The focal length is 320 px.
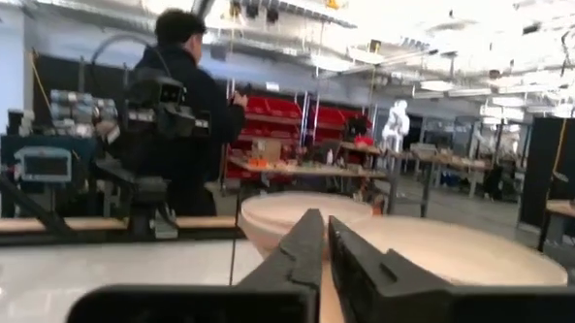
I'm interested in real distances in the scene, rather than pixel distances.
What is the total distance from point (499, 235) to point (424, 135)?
2.133 meters

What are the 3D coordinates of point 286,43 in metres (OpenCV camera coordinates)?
(-0.015, -1.829, 4.869)

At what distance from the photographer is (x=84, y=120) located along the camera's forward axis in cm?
252.4

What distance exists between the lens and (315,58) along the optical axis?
5165mm

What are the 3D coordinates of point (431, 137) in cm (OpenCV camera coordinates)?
(247.2, -41.3, 533.2)

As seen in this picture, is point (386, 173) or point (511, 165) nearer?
point (386, 173)

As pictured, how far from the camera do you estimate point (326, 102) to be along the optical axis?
516.1 cm

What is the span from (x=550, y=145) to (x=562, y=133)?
0.612 feet

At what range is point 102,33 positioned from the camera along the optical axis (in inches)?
170.90

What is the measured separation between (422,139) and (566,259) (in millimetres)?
3503

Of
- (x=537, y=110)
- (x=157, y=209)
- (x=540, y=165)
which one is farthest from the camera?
(x=537, y=110)

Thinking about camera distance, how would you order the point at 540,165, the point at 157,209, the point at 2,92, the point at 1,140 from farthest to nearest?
the point at 2,92
the point at 540,165
the point at 1,140
the point at 157,209

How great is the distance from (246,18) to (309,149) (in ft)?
6.819

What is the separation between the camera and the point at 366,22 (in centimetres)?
410.1

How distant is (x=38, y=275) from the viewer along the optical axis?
1.738ft

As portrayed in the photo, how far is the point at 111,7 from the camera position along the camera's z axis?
3960mm

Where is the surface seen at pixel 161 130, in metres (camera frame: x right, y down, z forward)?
(-0.244, -0.060, 0.607)

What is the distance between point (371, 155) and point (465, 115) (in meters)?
2.494

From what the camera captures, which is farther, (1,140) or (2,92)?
(2,92)

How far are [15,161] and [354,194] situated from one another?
2.887 m

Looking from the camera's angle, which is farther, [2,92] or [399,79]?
[399,79]

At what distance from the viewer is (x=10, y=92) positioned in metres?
4.035

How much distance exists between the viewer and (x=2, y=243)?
61.4 centimetres
